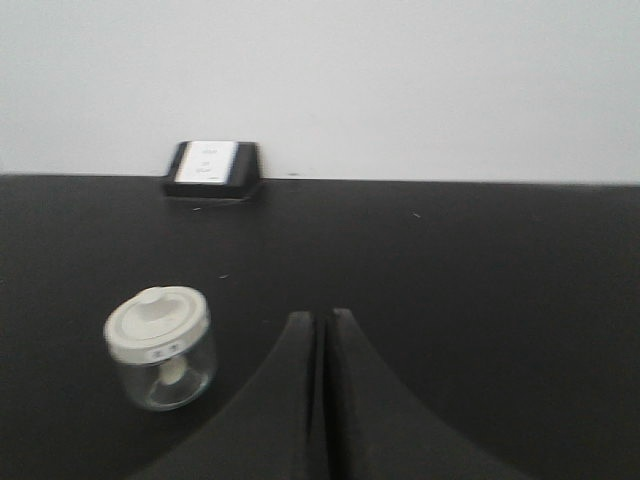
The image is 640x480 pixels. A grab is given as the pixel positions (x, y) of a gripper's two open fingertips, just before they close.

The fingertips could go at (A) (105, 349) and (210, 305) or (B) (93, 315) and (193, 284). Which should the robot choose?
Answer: A

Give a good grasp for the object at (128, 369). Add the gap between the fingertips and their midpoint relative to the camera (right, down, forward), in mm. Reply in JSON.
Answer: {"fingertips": [[104, 345], [211, 308]], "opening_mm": 90, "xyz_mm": [-136, 87, 420]}

